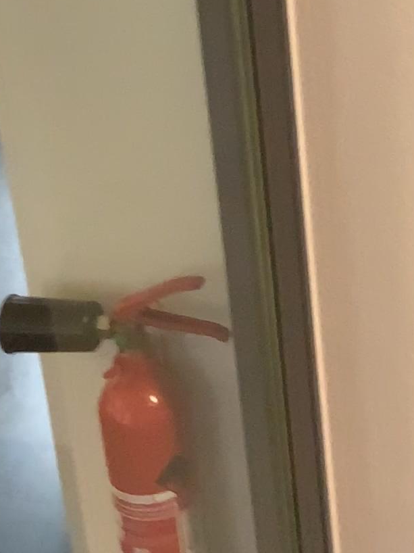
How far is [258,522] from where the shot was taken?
132 cm

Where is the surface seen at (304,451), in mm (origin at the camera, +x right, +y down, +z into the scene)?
(116, 207, 1337)

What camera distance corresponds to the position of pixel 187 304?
1.30 meters

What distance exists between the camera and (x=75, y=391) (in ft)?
4.62

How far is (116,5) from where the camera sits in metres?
1.16

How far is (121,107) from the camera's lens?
121 centimetres

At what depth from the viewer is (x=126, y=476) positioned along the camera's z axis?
4.45 feet

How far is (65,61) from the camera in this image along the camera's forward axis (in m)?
1.21

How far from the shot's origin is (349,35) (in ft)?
3.58

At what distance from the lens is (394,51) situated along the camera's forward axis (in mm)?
1085

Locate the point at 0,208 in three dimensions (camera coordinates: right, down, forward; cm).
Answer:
(-46, -15, 243)
